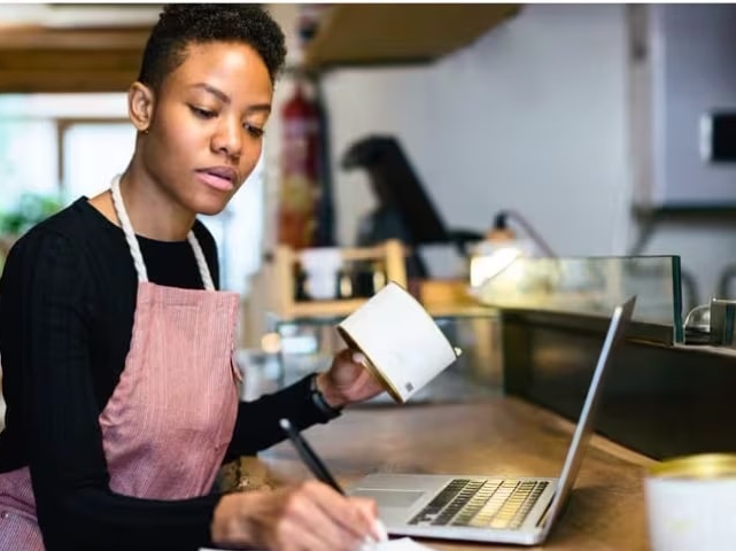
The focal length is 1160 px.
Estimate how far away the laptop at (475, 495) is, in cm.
114.2
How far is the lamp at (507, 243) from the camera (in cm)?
271.1
